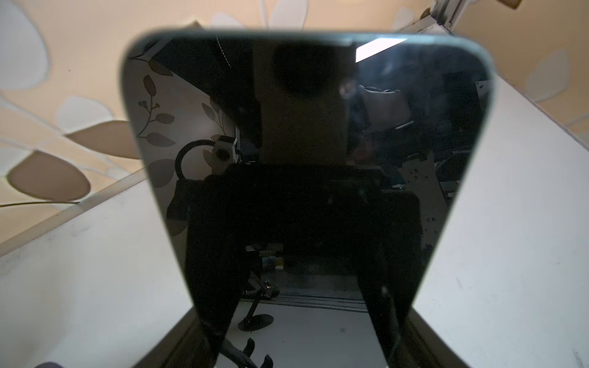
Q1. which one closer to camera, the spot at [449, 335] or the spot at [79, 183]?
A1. the spot at [449, 335]

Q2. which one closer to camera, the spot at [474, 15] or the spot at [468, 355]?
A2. the spot at [468, 355]

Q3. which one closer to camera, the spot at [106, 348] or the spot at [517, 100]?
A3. the spot at [106, 348]

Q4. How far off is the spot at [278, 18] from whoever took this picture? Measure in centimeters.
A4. 25 cm

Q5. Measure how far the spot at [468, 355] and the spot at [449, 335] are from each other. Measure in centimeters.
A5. 2 cm

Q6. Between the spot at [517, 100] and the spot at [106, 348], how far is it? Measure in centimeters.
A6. 58 cm

